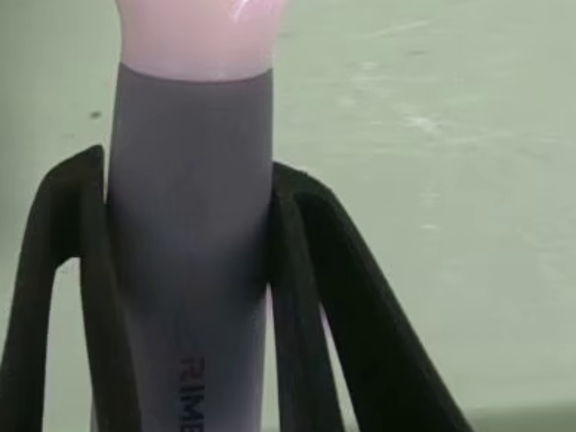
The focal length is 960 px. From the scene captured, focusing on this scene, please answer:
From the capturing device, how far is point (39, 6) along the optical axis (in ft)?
0.600

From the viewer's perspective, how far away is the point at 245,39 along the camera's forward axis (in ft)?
0.376

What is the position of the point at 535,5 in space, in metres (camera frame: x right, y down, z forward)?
(0.050, -0.044, 0.213)

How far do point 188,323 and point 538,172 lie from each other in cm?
12.4

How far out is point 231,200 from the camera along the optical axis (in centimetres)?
12.1

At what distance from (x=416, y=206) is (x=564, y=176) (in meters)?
0.035

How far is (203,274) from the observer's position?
12.3 cm

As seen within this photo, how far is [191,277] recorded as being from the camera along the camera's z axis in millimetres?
123

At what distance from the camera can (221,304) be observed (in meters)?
0.126

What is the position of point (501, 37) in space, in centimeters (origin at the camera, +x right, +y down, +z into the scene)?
(4.3, -3.8, 21.3)

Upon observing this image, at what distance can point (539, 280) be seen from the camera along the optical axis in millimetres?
236

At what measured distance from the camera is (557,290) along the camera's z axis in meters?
0.239

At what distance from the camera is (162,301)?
12.4cm

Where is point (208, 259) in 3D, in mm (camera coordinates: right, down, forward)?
(-11, 6, 123)
